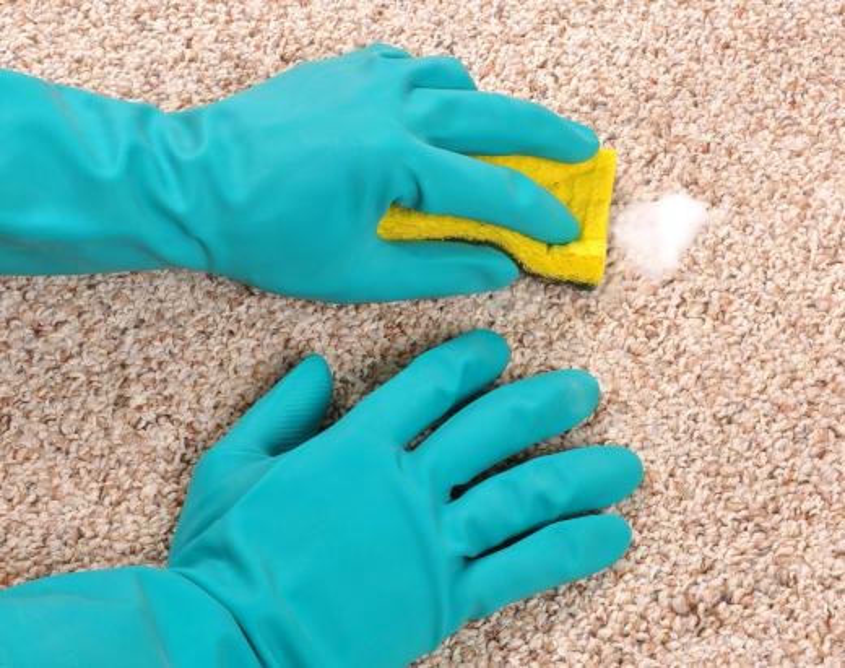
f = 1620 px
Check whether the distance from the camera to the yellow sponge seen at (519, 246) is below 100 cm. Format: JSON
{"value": true}

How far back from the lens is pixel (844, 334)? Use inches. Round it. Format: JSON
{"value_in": 28}

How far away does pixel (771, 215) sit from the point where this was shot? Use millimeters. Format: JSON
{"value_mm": 709}

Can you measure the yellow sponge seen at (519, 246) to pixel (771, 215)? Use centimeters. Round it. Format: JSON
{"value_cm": 12}

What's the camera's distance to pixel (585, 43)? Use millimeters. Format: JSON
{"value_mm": 723}

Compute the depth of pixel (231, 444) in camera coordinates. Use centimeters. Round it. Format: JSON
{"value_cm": 68}

